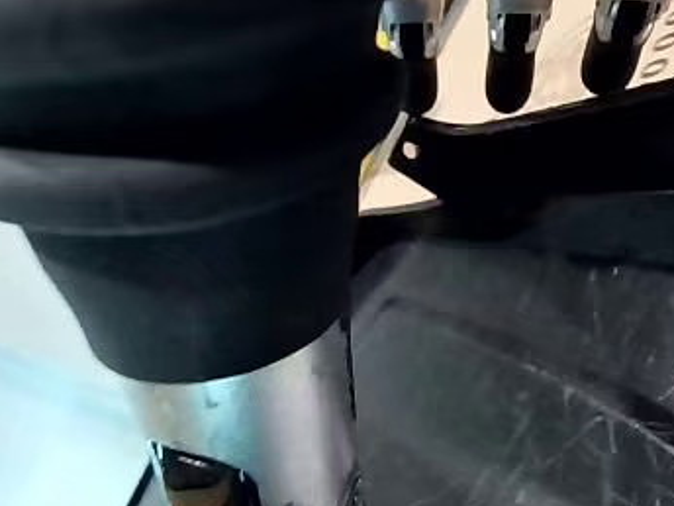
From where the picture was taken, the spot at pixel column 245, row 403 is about 0.076 m away.
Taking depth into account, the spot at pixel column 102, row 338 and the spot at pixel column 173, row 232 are 0.021 m apart.
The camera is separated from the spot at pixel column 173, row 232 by 0.061 m.
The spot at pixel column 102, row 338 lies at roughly 0.074 m from the camera.
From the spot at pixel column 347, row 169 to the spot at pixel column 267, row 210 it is 0.010 m.
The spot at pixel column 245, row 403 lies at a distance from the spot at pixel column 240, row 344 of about 0.009 m.
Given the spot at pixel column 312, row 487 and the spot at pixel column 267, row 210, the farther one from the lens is the spot at pixel column 312, row 487.
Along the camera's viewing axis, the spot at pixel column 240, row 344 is 0.071 m out.
